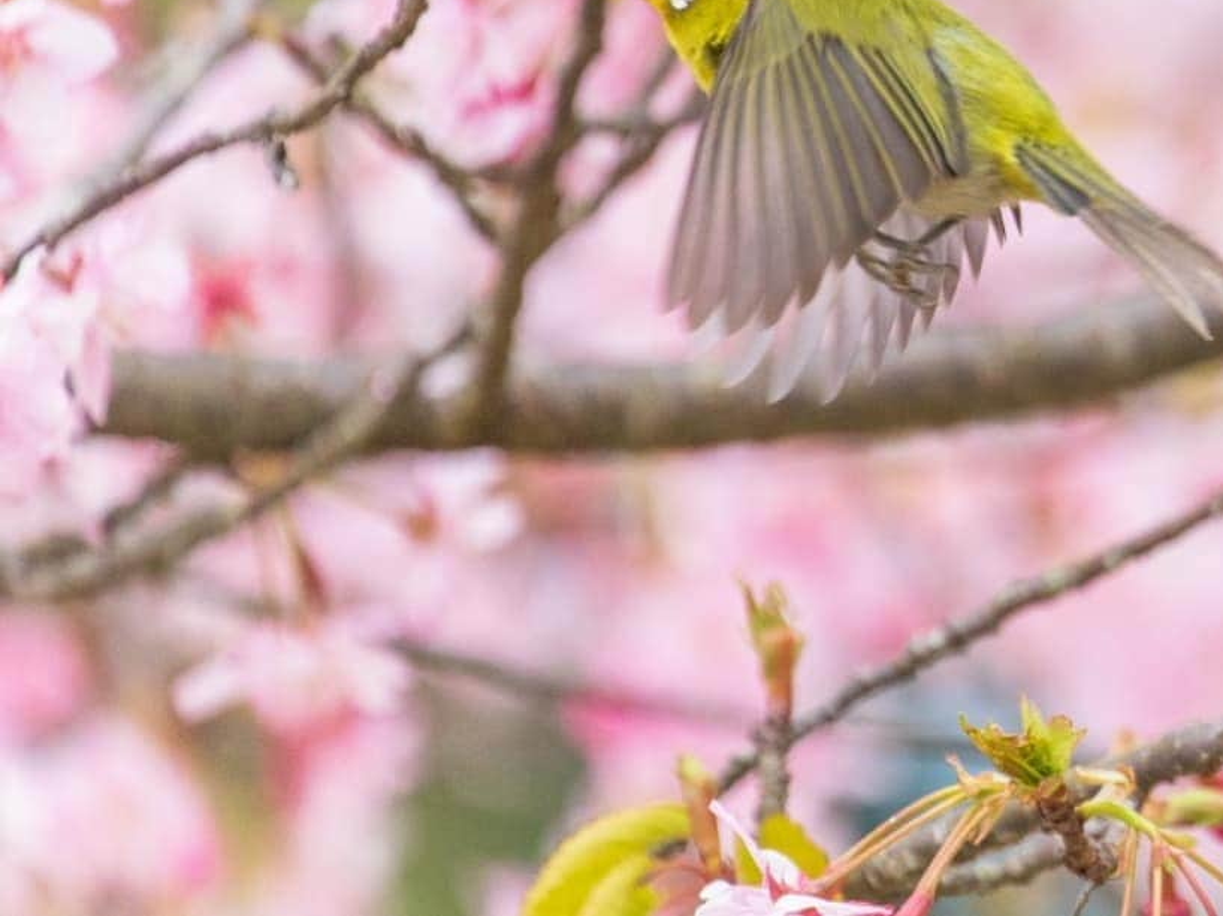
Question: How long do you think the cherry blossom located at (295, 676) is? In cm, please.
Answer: 4 centimetres

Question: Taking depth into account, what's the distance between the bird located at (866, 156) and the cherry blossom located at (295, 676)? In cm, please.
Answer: 23 centimetres

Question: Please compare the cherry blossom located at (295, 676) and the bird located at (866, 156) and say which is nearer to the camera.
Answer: The bird

